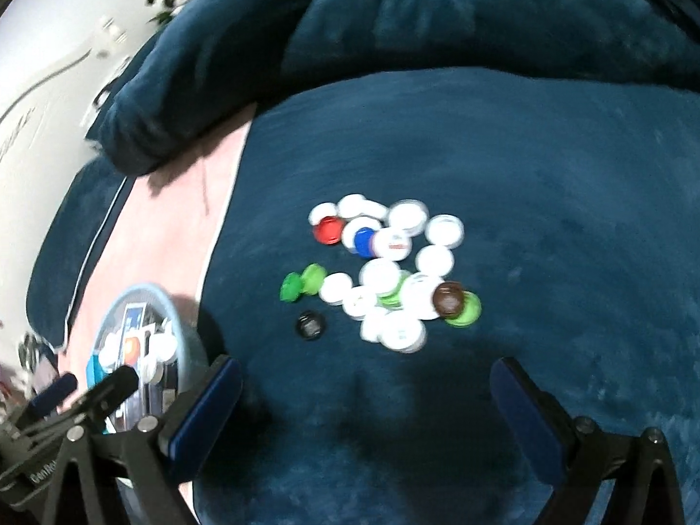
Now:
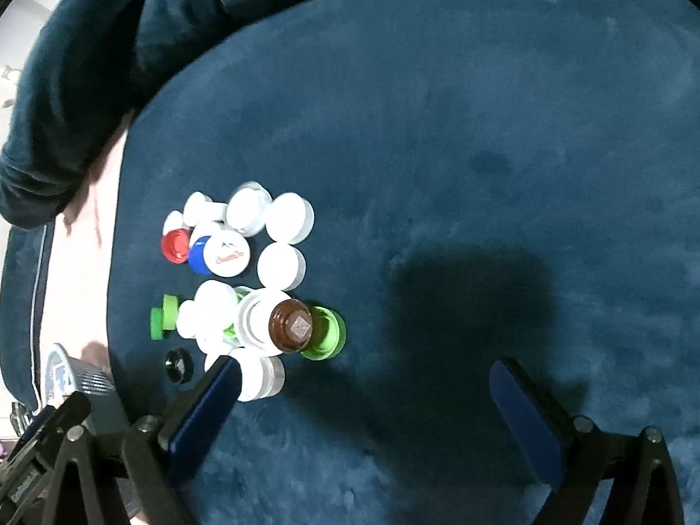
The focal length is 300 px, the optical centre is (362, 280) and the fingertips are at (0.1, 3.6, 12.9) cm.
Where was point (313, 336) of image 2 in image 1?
[458, 310]
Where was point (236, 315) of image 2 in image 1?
[406, 285]
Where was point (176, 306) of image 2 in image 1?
[323, 275]
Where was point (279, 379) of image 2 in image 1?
[424, 338]
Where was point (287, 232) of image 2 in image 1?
[445, 240]
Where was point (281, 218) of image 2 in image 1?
[439, 229]
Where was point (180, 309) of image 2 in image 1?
[326, 279]
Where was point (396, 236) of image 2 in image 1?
[514, 258]
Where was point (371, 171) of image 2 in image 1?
[501, 214]
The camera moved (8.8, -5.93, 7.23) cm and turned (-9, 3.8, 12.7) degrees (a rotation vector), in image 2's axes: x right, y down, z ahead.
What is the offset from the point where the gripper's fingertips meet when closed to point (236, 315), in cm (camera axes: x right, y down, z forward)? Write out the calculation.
Match in image 1: (406, 285)
Lens distortion: small
Without the rotation = (406, 285) rotated by (9, -3.8, -12.7) degrees = (381, 230)
Parallax in x = 381 − 236 = 145 px
Pixels from centre = 381 − 362 = 19 px
Depth = (focal length × move right − pixels from centre × move ahead) ÷ parallax = (300 × 8.8 − 19 × 7.23) ÷ 145 = (2640 − 137.37) ÷ 145 = 2502.63 ÷ 145 = 17.3 cm
Right of the camera ≈ -7.7 cm
Down from the camera ≈ 2.2 cm
Offset = (right, down, depth) − fingertips = (-7.7, 2.2, 17.3) − (0.1, 3.6, 12.9) = (-7.8, -1.4, 4.4) cm
Would the fingertips close on that exact spot? no
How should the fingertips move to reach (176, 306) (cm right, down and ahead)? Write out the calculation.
Match in image 1: (323, 275)
Lens distortion: too large to triangulate
Depth ≈ 20.8 cm
Right of the camera ≈ -15.0 cm
Down from the camera ≈ 2.1 cm
Offset = (right, down, depth) − fingertips = (-15.0, 2.1, 20.8) − (0.1, 3.6, 12.9) = (-15.1, -1.5, 7.9) cm
Would the fingertips close on that exact spot? no
